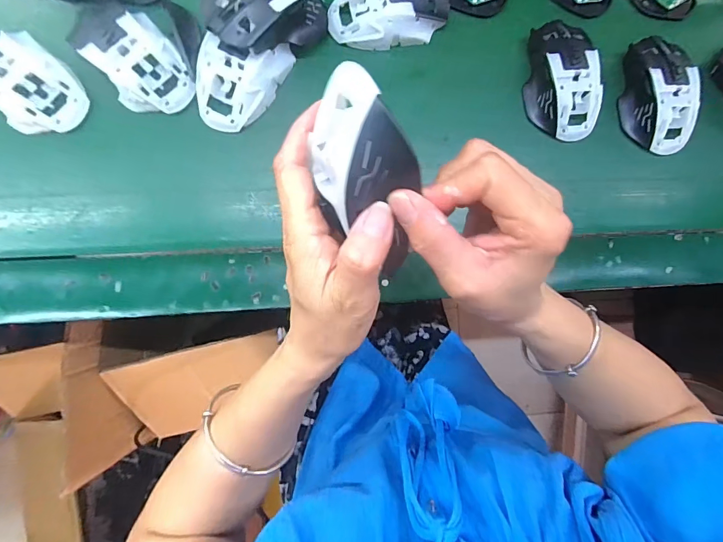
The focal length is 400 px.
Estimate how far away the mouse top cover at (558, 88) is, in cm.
38.1
